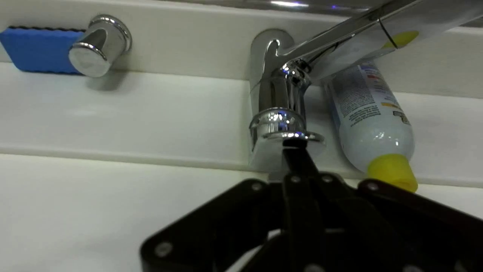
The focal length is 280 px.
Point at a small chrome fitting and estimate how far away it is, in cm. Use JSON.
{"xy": [99, 47], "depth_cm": 31.0}
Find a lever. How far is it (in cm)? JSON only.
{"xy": [292, 135], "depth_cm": 22.1}
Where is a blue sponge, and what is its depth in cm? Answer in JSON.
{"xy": [41, 50], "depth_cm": 35.3}
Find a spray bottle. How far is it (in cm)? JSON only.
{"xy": [371, 113], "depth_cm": 25.9}
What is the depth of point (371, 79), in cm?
29.6
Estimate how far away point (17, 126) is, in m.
0.306
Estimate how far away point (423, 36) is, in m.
0.219
